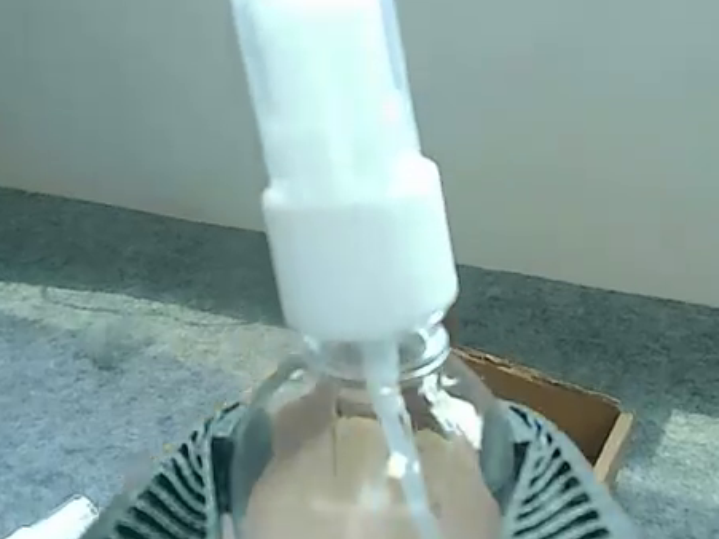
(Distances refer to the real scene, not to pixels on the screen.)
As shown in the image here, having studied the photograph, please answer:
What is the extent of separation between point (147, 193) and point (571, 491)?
0.54 m

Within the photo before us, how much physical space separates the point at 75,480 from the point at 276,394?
272 millimetres

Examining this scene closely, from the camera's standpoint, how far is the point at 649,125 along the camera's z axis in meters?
0.42

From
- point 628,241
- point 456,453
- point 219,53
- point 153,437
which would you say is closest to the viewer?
point 456,453

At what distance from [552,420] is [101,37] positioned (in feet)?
1.38

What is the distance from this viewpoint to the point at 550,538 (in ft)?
0.29

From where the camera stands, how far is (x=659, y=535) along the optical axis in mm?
299

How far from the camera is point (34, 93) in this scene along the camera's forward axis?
584 millimetres

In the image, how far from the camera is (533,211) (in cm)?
46.7

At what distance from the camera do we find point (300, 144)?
0.287 ft

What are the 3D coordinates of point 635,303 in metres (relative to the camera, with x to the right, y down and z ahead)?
(0.178, 0.022, 0.454)

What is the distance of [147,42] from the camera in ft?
1.72

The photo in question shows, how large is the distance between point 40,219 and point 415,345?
0.55m

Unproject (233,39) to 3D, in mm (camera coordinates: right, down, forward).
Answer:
(-85, -157, 497)

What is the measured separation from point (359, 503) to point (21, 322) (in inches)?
16.28

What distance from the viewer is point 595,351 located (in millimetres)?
411

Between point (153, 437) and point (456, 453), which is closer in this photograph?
point (456, 453)

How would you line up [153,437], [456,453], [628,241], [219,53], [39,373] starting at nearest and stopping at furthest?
[456,453]
[153,437]
[39,373]
[628,241]
[219,53]

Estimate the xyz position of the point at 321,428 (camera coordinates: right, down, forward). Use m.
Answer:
(-0.005, 0.022, 0.101)

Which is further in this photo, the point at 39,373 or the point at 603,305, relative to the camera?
the point at 603,305

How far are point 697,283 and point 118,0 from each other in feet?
1.43

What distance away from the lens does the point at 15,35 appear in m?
0.56

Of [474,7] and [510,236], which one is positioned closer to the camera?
[474,7]
